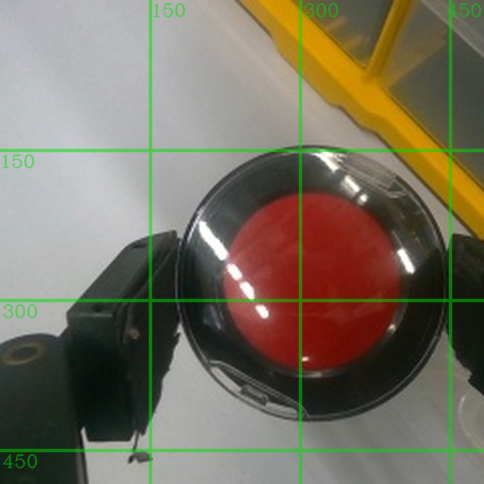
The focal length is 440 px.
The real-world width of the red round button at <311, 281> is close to 34 millimeters.
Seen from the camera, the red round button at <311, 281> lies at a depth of 83 millimeters.
